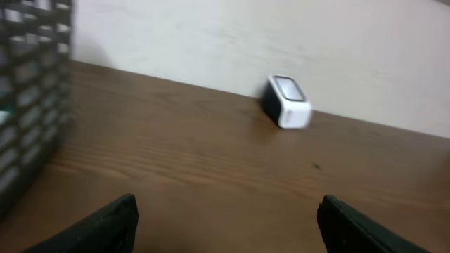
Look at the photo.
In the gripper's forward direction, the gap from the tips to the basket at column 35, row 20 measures 12.6 centimetres.
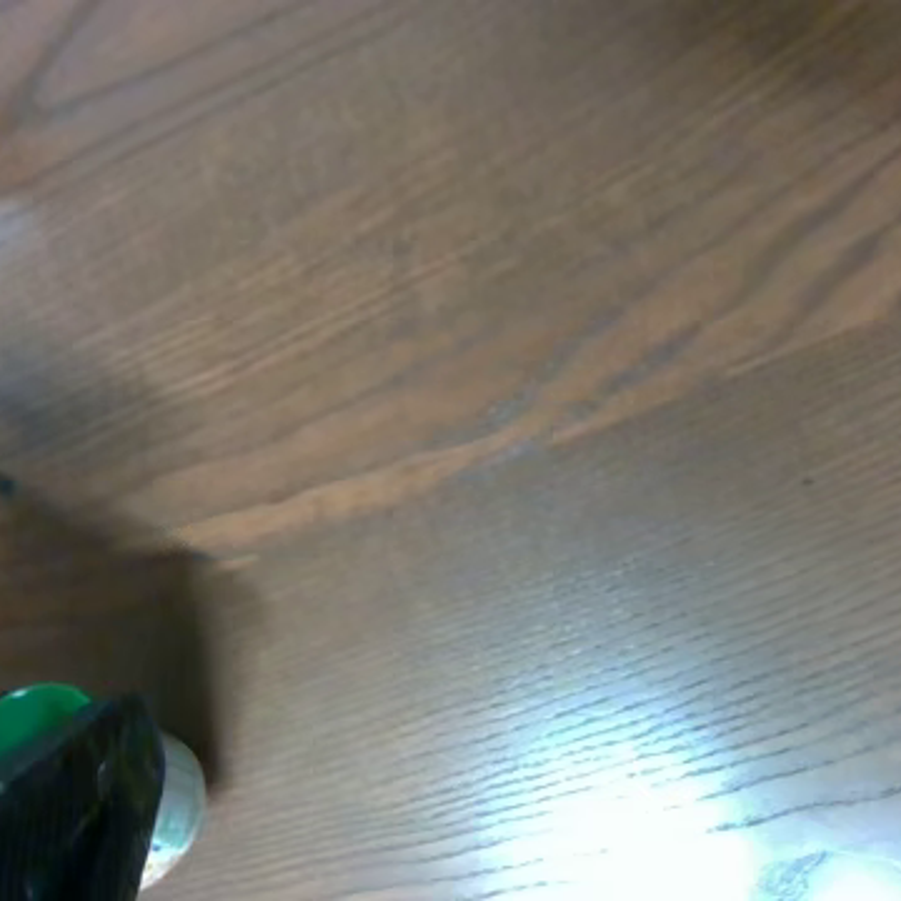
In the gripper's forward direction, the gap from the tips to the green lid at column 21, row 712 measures 16.7 centimetres.
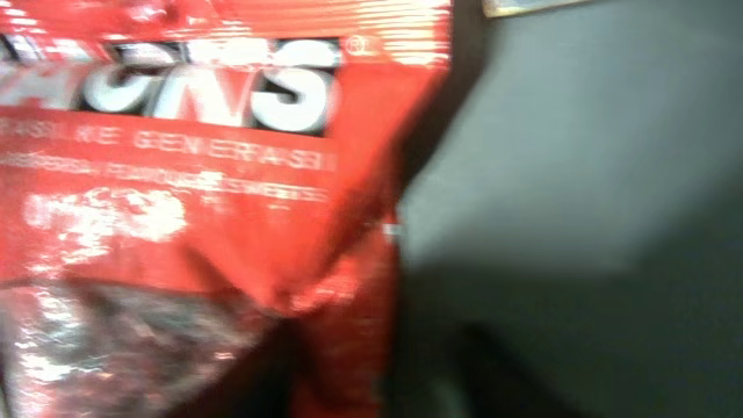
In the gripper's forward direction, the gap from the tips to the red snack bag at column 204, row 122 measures 1.7 centimetres.
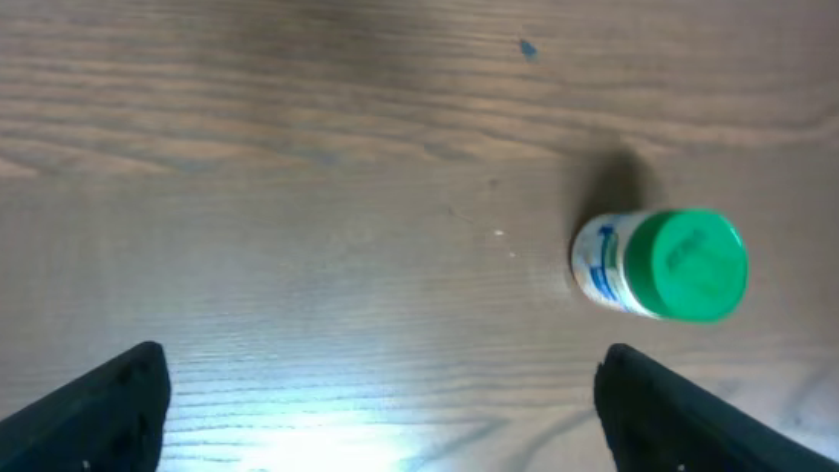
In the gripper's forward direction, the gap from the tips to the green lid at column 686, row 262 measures 16.5 centimetres.
